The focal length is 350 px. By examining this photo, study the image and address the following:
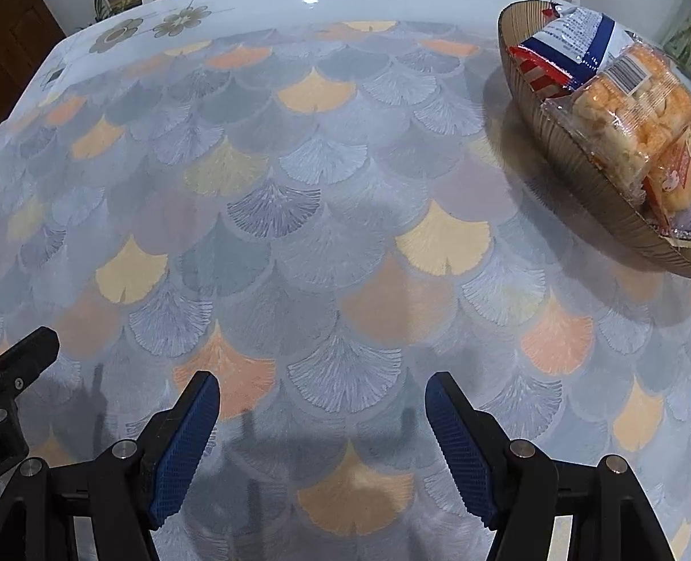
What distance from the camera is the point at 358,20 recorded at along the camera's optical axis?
291 mm

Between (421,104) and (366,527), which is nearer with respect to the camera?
(366,527)

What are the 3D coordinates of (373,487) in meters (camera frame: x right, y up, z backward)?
(0.016, -0.102, -0.153)

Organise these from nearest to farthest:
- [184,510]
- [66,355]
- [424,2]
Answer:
1. [184,510]
2. [66,355]
3. [424,2]

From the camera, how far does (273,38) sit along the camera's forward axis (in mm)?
275

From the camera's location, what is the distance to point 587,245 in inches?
7.74

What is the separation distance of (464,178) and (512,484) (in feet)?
0.612

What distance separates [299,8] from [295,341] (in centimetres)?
35.9

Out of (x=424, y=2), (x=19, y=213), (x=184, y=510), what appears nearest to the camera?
(x=184, y=510)

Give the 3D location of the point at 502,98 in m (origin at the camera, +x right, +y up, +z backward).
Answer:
(0.129, 0.145, -0.237)

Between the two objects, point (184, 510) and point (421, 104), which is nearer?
point (184, 510)

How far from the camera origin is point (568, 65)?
144 mm

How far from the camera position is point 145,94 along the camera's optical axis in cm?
24.2

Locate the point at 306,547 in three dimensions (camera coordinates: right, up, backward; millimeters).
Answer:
(-17, -136, -141)

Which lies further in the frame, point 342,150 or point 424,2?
point 424,2

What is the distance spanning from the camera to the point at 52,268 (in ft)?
0.626

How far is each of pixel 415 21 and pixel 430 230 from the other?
0.262 meters

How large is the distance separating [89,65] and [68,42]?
172 mm

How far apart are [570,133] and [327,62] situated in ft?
0.647

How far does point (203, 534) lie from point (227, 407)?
7.6cm

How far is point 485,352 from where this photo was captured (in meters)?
0.176

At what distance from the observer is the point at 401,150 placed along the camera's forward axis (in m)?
0.218

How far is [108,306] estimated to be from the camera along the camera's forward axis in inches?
7.20
